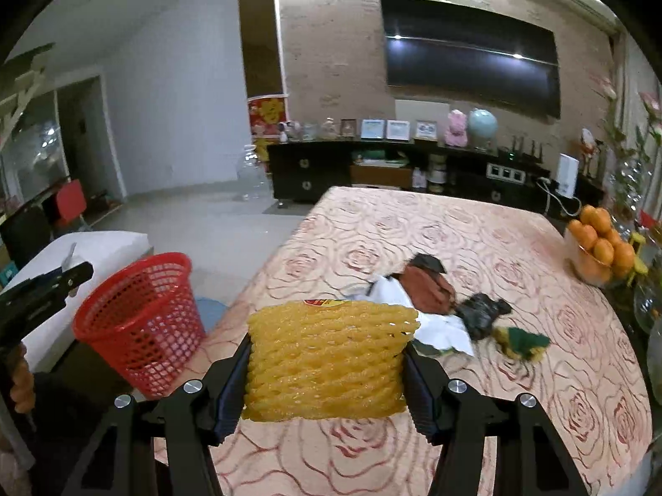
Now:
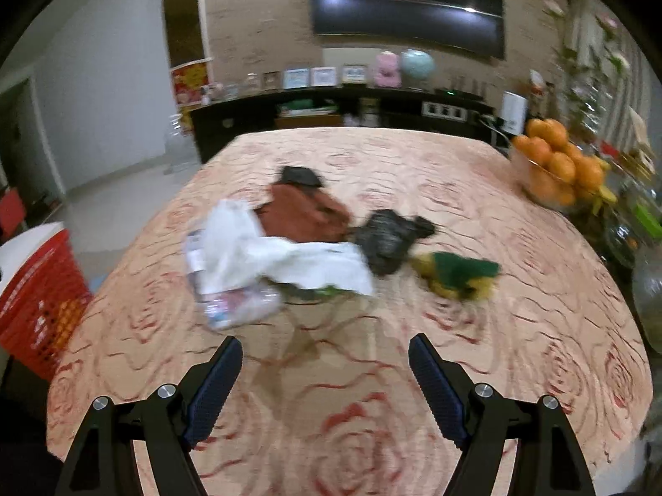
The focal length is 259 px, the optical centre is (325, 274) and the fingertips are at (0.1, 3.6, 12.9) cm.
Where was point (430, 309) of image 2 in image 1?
[502, 366]
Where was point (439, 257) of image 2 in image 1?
[512, 331]
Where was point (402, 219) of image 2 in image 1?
[491, 301]
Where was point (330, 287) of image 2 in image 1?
[451, 349]
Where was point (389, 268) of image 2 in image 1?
[481, 336]
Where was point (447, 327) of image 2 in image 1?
[512, 379]
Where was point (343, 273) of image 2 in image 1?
[456, 339]
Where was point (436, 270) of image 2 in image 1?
[509, 339]
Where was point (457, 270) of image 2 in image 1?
[522, 341]
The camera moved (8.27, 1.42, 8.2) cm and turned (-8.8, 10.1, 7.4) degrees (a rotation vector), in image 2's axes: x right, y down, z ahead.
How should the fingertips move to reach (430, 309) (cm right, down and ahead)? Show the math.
Same point in image 1: (502, 366)
Lens distortion: too large to triangulate
Depth ≈ 18.6 cm
Right of the camera ≈ 8.0 cm
Down from the camera ≈ 2.7 cm
Offset = (right, down, depth) - fingertips = (8.0, 2.7, 18.6) - (0.1, 3.6, 12.9) = (7.9, -0.9, 5.7) cm
Between the fingers? no
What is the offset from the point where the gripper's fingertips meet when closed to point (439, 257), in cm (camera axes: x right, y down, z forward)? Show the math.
Same point in image 1: (512, 331)
Lens distortion: too large to triangulate
Depth ≈ 18.9 cm
Right of the camera ≈ 8.9 cm
Down from the camera ≈ -1.3 cm
Offset = (right, down, depth) - fingertips = (8.9, -1.3, 18.9) - (0.1, 3.6, 12.9) = (8.8, -4.9, 6.0) cm
Between the fingers? no
